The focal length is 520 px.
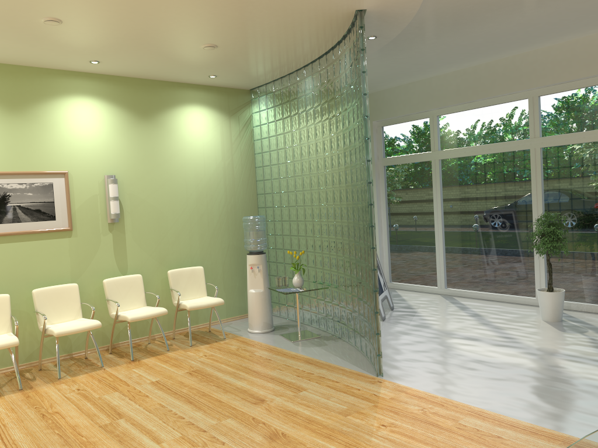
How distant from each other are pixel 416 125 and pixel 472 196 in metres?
1.58

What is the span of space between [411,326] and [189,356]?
108 inches

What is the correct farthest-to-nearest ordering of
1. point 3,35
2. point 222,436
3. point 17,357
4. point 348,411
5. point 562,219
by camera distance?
1. point 562,219
2. point 17,357
3. point 3,35
4. point 348,411
5. point 222,436

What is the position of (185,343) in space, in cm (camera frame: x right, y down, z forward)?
(-139, 147, 636)

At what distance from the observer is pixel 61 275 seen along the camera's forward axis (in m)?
5.99

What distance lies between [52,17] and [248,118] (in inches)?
139

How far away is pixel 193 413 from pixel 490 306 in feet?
15.8

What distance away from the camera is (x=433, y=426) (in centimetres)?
371

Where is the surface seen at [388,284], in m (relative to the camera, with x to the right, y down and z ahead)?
(1.61, 1.10, 9.36)

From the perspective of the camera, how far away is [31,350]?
5791 mm

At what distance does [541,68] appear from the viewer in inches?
271

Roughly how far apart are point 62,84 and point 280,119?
2.73 meters

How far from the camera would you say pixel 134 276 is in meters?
6.40

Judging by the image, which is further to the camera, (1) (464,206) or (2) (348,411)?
(1) (464,206)

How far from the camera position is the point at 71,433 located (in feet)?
13.0

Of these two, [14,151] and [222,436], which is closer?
[222,436]

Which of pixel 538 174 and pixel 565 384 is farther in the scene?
pixel 538 174

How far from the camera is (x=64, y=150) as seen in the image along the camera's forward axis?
19.7ft

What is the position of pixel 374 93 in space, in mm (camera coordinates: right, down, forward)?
(1324, -2303, 9138)

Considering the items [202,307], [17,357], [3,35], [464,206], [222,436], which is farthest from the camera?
[464,206]

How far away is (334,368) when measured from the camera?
512 centimetres

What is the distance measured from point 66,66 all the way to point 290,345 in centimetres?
409

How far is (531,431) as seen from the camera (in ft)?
11.7
